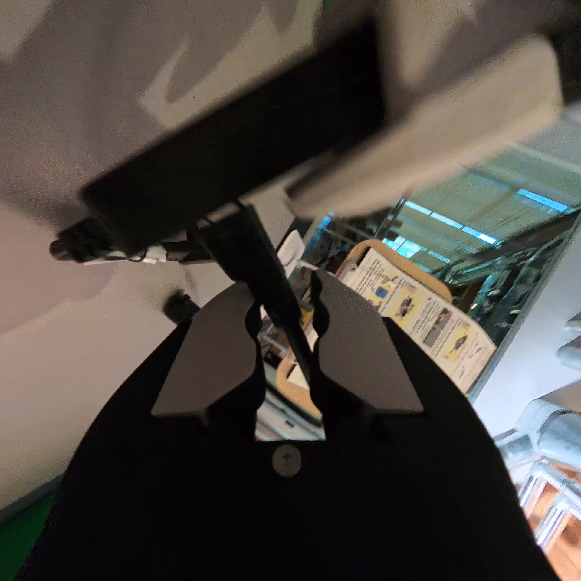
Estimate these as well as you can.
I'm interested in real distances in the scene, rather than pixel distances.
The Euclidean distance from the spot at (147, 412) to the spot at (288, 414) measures 182 inches.
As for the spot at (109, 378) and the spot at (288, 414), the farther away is the spot at (288, 414).
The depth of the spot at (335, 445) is 2 inches.
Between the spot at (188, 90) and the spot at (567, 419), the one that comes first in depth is the spot at (188, 90).
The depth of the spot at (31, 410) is 8 inches.
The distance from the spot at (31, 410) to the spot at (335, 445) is 10 inches.
